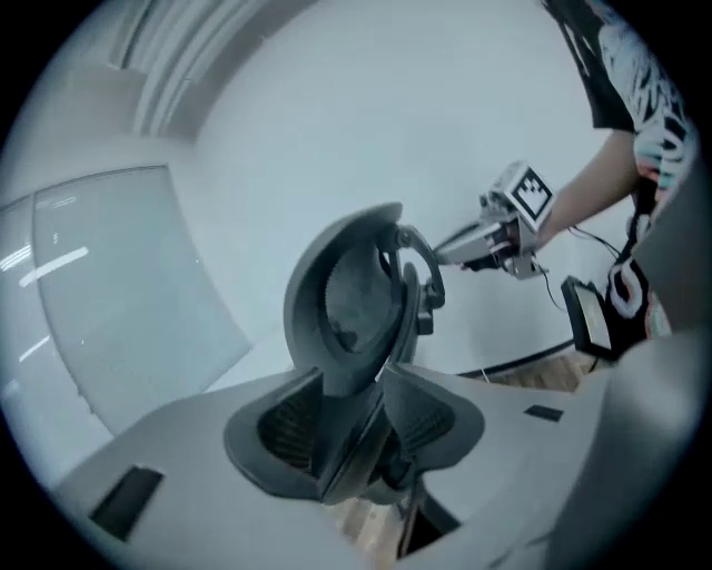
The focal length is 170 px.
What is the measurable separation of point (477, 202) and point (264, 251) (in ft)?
3.794

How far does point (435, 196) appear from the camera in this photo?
1.975 feet

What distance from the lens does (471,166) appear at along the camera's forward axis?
0.508 m

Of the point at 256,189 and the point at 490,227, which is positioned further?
the point at 256,189

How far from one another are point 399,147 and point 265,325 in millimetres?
1412

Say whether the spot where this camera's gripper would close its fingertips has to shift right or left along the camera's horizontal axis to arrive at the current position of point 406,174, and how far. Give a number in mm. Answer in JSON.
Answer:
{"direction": "right", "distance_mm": 199}

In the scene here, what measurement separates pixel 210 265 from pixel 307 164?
939 mm

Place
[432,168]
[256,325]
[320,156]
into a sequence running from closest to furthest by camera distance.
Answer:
[432,168], [320,156], [256,325]

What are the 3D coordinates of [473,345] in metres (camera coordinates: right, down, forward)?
(0.644, 0.340, 0.784)

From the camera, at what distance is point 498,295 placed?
67.2cm

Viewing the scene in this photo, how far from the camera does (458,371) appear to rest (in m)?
0.851

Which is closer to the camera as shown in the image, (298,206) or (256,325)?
(298,206)

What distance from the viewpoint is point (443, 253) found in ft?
0.758

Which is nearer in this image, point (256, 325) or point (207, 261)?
point (207, 261)

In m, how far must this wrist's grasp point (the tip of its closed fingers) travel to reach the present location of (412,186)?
0.717

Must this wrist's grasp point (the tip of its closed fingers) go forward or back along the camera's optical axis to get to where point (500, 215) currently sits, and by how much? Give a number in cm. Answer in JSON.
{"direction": "forward", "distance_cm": 8.2}

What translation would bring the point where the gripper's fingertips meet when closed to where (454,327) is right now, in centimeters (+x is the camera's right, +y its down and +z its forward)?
(50.8, 17.8, 68.5)

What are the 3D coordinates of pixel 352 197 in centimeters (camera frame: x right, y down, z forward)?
(-1.8, -39.1, 71.0)

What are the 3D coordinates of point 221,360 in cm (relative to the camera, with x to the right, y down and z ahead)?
(-86.2, 49.0, 85.6)

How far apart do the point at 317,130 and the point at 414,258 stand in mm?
752

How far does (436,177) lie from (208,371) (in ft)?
5.139

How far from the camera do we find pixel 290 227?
0.859 meters

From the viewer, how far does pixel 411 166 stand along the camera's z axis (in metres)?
0.585

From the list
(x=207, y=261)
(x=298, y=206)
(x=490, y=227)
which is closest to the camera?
(x=490, y=227)

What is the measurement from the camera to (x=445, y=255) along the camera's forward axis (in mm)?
228

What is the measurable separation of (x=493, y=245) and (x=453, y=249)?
57 millimetres

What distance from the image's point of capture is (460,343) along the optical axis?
80.8 centimetres
